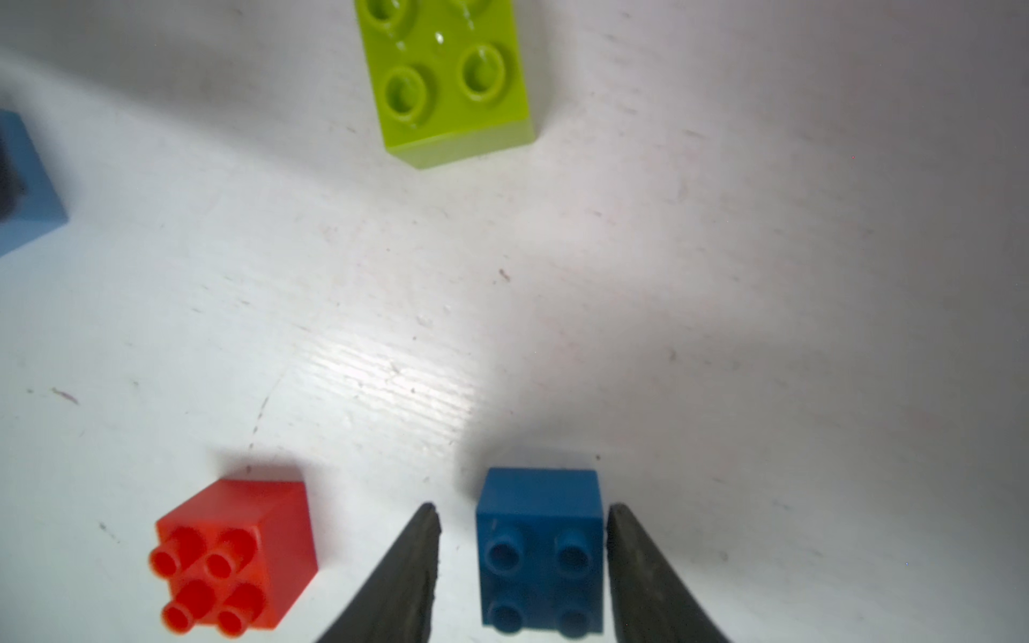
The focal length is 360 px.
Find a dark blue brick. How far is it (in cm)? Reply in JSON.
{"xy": [537, 512], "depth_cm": 8.9}
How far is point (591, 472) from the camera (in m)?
0.10
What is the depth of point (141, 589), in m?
0.13
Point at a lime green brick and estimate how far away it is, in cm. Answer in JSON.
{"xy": [441, 47], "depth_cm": 7.5}
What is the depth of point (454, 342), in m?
0.10
